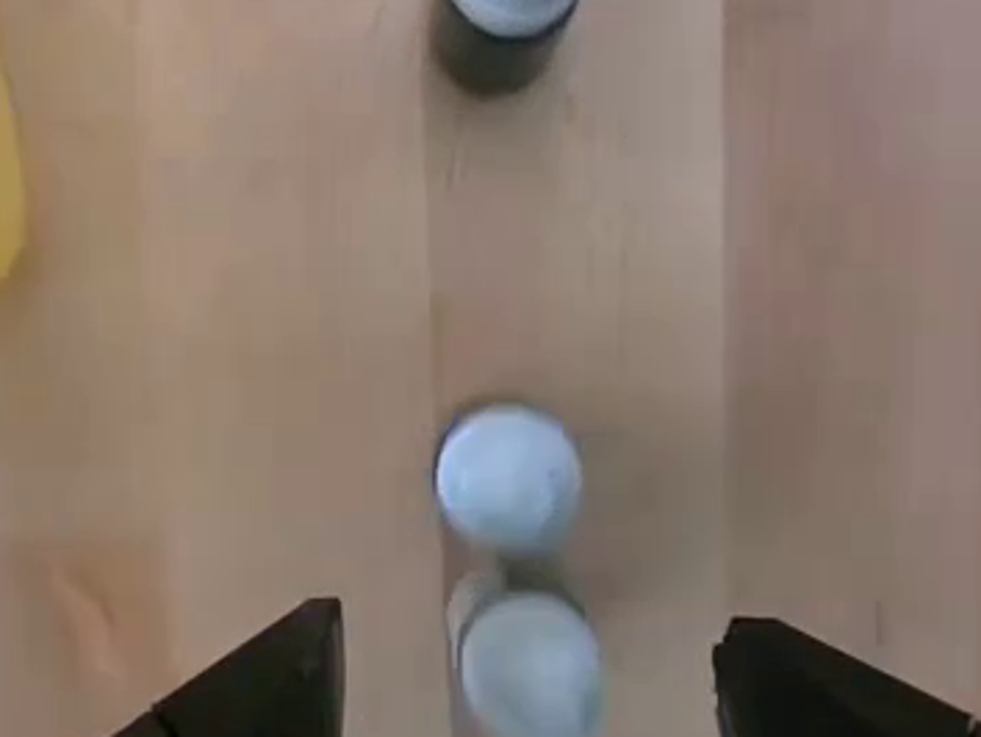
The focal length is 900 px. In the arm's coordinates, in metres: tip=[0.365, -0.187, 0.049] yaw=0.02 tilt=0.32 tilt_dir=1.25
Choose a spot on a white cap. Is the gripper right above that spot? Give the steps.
White cap: at (511, 464)
Spot straight below the gripper: (542, 645)
Error right in the image ≈ -0.003 m
Error up in the image ≈ 0.022 m
Image right, in the arm's axes = (cos(yaw), sin(yaw)) = (cos(0.02), sin(0.02)) = (1.000, 0.020)
Image up, in the arm's axes = (-sin(yaw), cos(yaw)) = (-0.020, 1.000)
Move = error right × image right + error up × image up = -0.003 × (1.000, 0.020) + 0.022 × (-0.020, 1.000) = (-0.003, 0.022) m
Target = tip + move = (0.365, -0.187) + (-0.003, 0.022) = (0.362, -0.165) m
Distance to move = √((-0.003)² + 0.022²) = 0.022 m
Lined up (within 0.02 m)? 0.022 ≥ 0.02, so no
